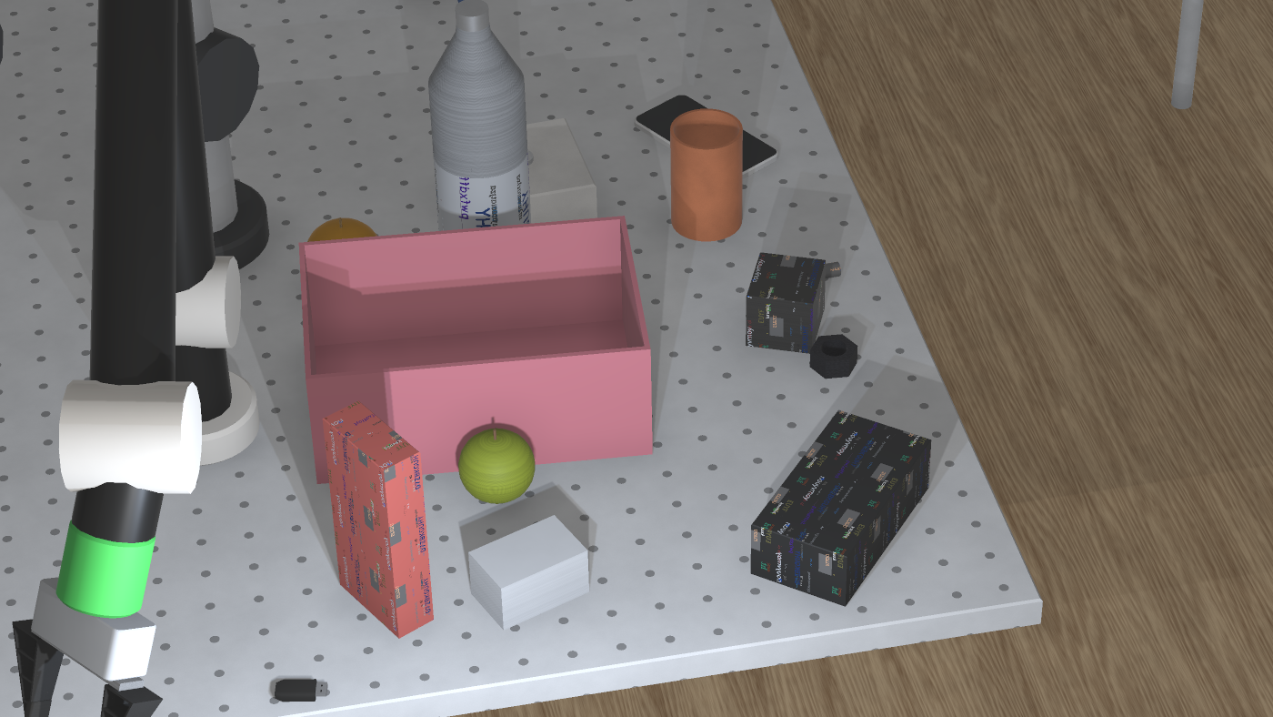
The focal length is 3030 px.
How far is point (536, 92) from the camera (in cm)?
317.2
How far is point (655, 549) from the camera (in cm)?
261.3
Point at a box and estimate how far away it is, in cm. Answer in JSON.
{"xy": [379, 518], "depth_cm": 245.9}
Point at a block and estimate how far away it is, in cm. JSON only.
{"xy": [528, 572], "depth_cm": 252.2}
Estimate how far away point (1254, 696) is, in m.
3.307
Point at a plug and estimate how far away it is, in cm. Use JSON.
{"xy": [300, 690], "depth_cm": 247.1}
